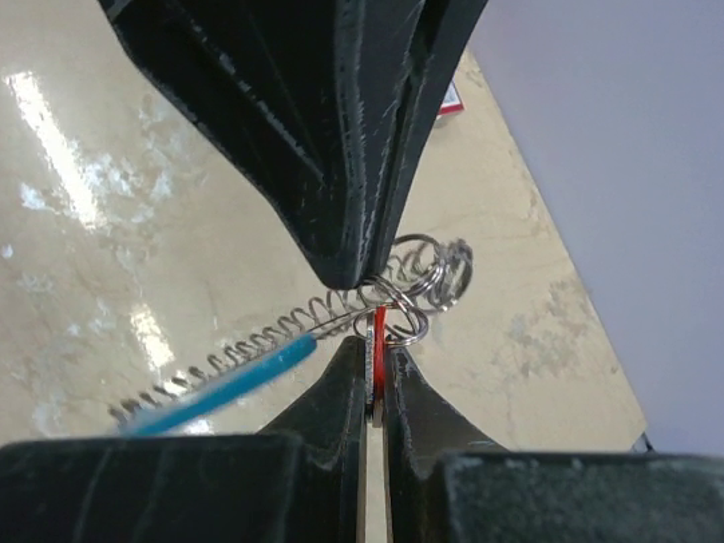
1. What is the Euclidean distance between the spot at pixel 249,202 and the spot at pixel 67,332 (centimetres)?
19.6
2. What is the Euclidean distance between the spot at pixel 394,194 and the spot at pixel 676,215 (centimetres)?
59.7
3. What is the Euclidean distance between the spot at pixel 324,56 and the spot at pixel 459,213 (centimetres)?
57.1
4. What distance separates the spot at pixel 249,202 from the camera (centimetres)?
52.0
